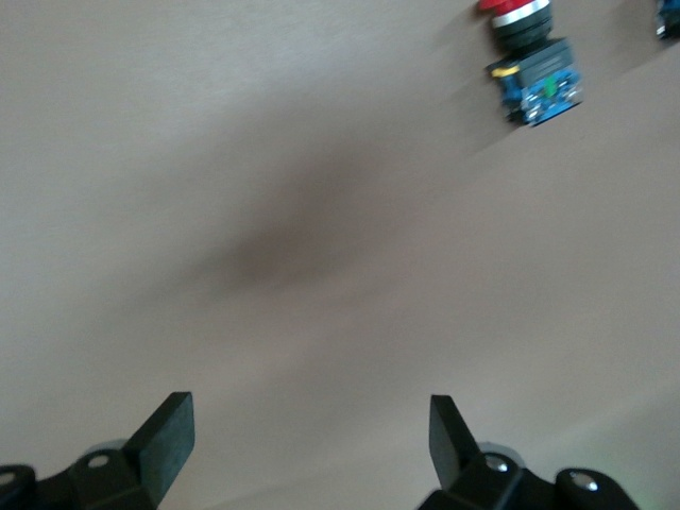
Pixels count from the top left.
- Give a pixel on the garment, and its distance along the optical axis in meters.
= garment not visible
